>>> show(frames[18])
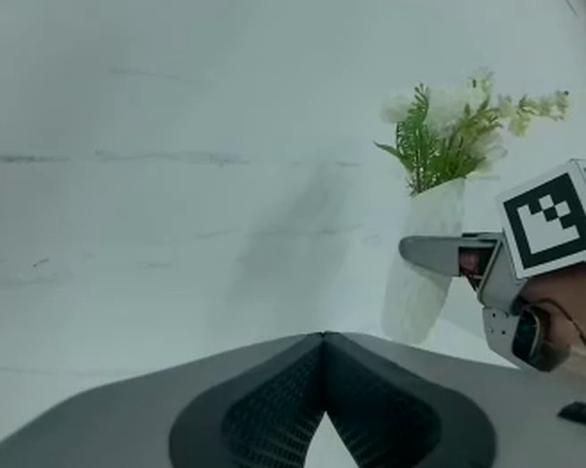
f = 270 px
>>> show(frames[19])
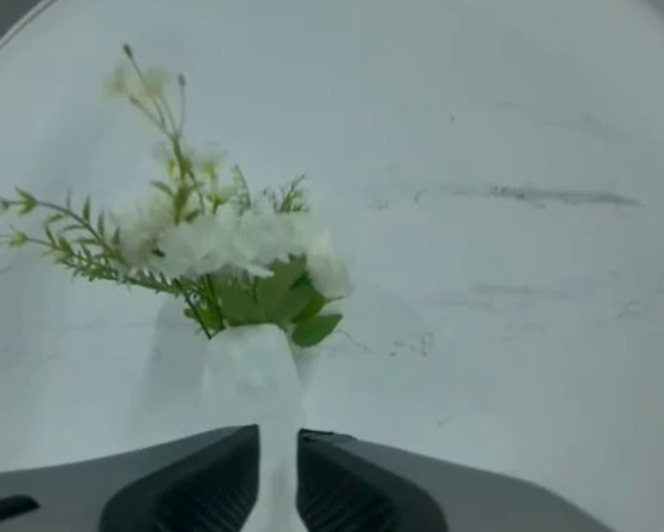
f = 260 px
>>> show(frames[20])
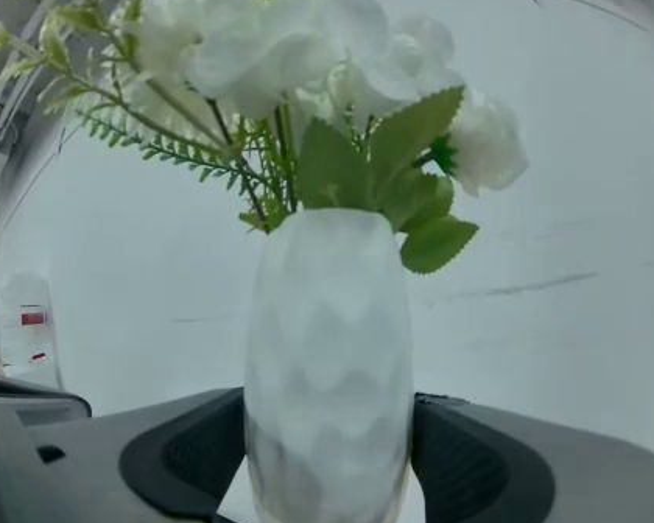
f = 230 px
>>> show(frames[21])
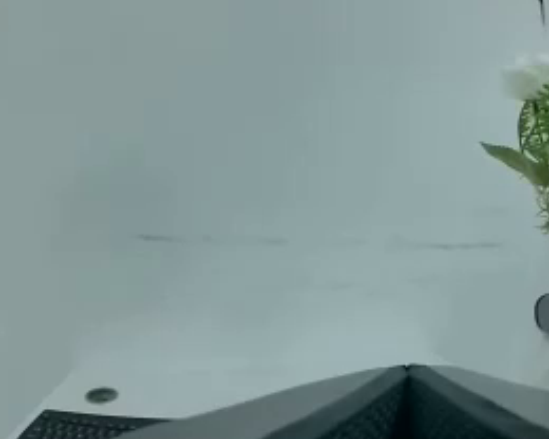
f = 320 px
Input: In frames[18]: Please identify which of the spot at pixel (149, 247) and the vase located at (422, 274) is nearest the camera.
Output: The vase located at (422, 274), I think.
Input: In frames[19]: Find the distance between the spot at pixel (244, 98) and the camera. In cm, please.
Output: Roughly 29.6 centimeters.
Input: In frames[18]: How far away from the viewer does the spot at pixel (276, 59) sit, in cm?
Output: It's about 38.2 centimeters away.
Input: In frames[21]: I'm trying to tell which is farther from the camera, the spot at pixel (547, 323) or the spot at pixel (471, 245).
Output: The spot at pixel (471, 245) is further.
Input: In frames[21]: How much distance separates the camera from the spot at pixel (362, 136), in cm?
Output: It's about 92.3 centimeters away.
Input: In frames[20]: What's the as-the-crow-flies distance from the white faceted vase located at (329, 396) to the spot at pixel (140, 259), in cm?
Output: I get 94.2 centimeters.
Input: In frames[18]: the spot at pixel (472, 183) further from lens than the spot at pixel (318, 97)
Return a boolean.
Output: True
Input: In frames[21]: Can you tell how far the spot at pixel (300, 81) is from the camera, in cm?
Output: Maybe 92.3 centimeters.
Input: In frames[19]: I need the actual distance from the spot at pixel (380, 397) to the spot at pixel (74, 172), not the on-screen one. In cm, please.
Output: Just about 52.3 centimeters.
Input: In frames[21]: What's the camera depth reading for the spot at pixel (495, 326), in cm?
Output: The camera is 90.9 centimeters from the spot at pixel (495, 326).
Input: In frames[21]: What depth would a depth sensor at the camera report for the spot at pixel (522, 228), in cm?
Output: 93.6 centimeters or so.
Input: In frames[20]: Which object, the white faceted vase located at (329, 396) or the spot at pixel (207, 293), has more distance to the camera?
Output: That would be the spot at pixel (207, 293).
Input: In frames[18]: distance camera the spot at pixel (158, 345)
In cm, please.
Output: 39.6 centimeters or so.
